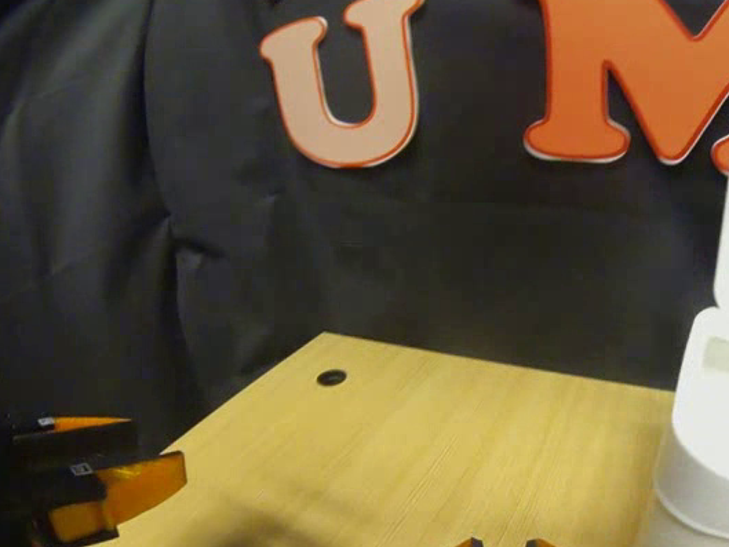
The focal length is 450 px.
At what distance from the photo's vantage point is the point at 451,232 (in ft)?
1.91

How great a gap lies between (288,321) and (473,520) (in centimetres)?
54.8

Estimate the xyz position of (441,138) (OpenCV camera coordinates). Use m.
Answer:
(0.082, -0.189, 0.518)

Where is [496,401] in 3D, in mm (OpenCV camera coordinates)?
(175, 196, 557)

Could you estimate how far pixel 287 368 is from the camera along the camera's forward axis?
75.2cm

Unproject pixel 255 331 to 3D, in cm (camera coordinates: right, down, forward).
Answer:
(-20.5, 11.2, 80.8)

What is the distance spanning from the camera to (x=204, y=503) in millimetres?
466

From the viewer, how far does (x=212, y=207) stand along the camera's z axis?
0.74 meters

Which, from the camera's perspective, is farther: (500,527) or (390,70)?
(390,70)

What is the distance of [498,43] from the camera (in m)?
0.41

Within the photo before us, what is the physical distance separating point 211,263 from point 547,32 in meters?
0.65

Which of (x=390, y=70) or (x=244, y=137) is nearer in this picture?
(x=390, y=70)

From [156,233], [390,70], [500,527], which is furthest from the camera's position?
[156,233]

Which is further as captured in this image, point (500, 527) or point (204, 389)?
point (204, 389)

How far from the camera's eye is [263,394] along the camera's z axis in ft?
2.24

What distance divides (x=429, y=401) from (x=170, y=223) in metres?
0.57

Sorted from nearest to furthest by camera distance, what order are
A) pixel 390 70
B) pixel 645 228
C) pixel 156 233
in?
pixel 645 228
pixel 390 70
pixel 156 233

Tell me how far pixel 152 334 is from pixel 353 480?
0.52 m

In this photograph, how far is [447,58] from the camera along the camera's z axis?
0.46 metres

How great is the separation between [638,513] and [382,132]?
58.8cm

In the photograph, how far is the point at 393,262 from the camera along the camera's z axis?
66.9 centimetres

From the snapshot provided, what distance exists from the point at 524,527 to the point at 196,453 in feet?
1.51

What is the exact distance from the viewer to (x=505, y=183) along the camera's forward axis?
0.50 m
